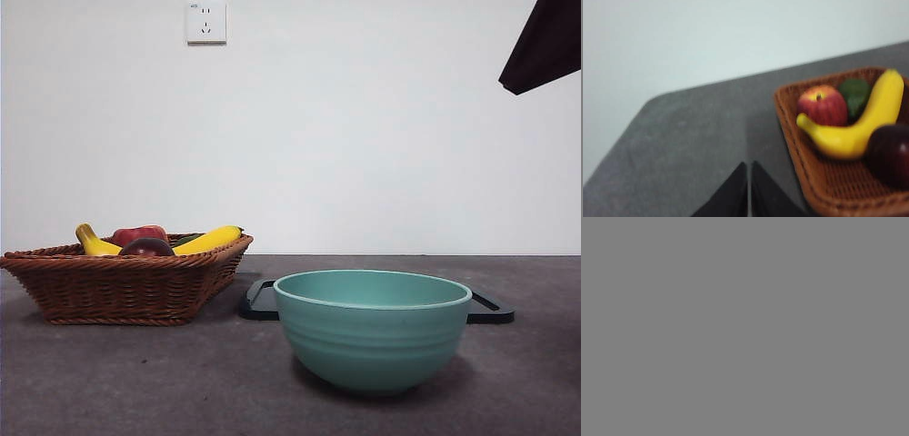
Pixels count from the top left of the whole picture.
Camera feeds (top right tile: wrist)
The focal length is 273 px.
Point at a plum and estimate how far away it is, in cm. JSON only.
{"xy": [899, 154], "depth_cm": 27.0}
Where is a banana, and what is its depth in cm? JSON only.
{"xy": [859, 122], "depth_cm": 34.5}
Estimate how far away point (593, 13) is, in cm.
65.9
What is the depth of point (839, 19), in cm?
70.3
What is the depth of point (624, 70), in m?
0.722
